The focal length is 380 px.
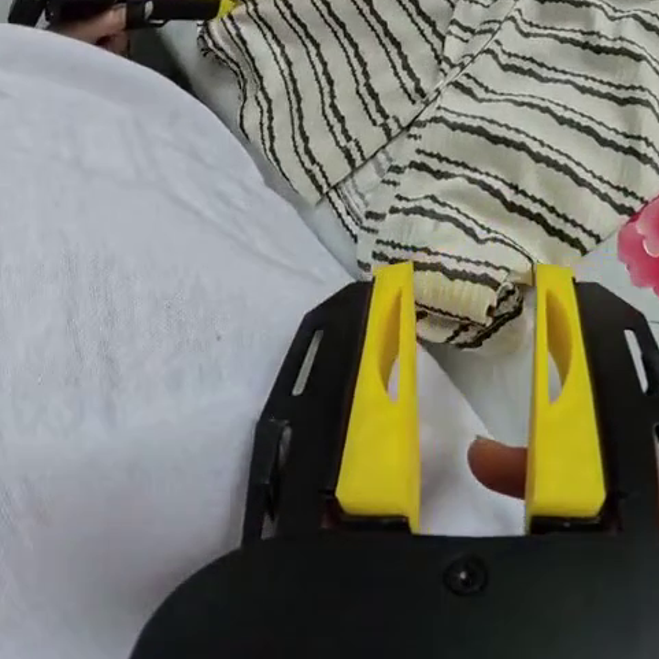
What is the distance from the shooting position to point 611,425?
61 millimetres

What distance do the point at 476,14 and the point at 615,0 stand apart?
10.3 centimetres

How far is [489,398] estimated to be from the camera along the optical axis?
0.20 metres

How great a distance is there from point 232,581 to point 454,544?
3.5 centimetres

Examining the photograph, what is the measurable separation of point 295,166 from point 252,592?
28.7 cm

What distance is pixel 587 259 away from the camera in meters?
0.17

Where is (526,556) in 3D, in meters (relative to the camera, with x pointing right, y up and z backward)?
(0.025, -0.034, -0.045)

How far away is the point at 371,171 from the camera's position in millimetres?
252

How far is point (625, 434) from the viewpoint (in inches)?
2.29

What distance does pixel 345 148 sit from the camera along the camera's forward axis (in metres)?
0.26

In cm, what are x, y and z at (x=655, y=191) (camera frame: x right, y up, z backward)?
(17.2, 7.3, -14.5)

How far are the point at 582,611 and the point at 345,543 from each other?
35mm

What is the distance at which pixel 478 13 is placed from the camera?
0.663ft

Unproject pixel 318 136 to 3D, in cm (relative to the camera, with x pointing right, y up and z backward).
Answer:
(-1.5, 14.7, -27.8)

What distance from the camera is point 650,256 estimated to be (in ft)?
0.49

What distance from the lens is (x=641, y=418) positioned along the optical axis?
0.193 feet
